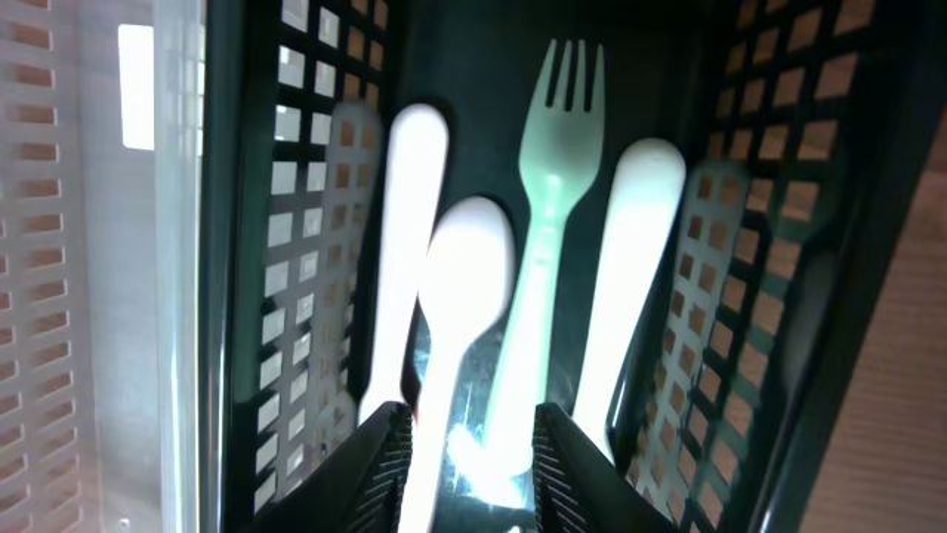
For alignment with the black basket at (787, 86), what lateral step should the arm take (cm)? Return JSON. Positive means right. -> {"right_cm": 7.1}
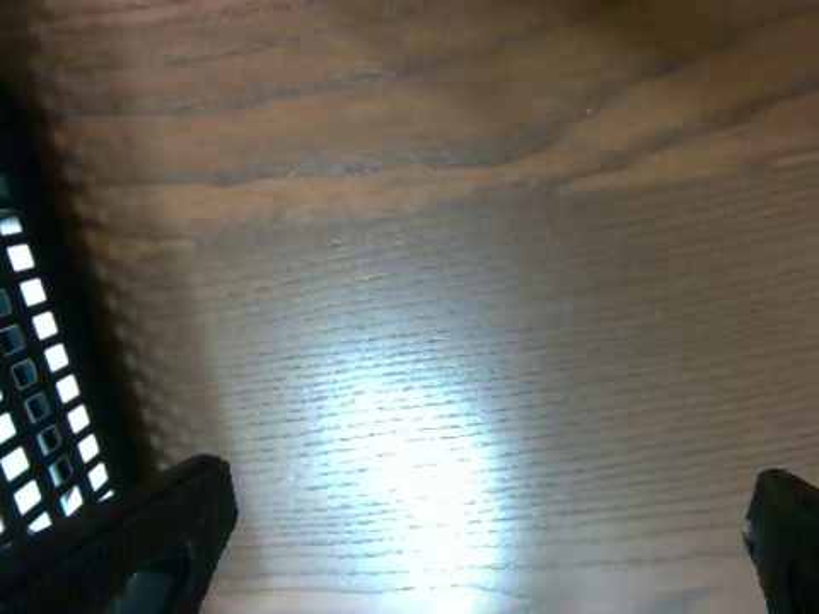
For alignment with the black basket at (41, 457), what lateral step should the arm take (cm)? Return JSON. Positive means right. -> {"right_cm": -14.9}
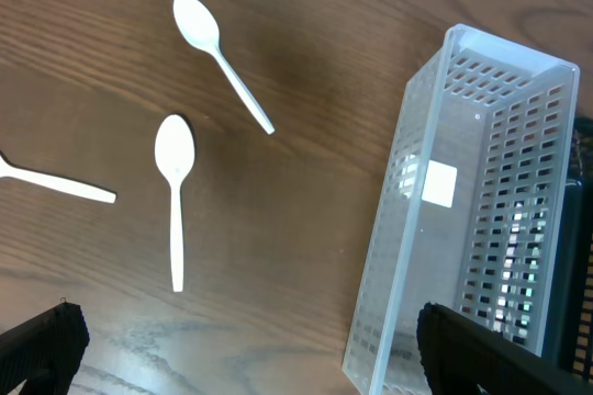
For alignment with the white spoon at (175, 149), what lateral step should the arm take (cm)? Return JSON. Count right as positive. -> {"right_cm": -7.1}
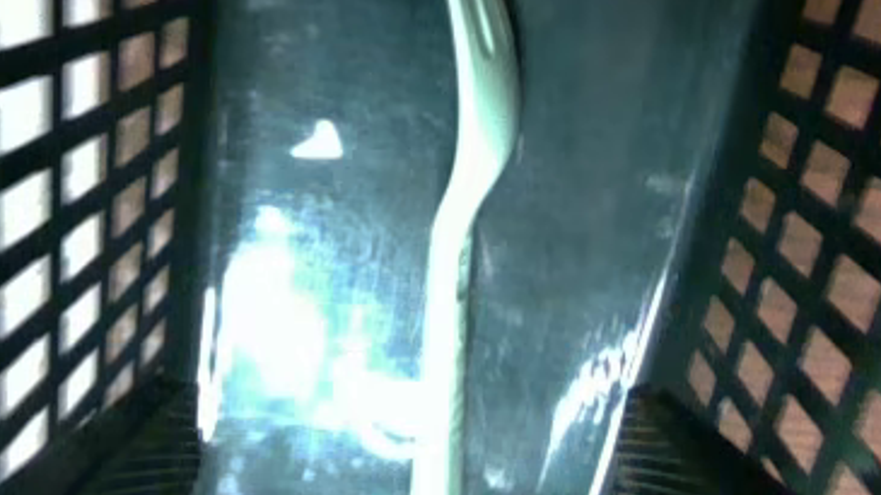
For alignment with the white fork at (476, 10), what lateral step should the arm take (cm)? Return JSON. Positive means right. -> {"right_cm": 1.3}
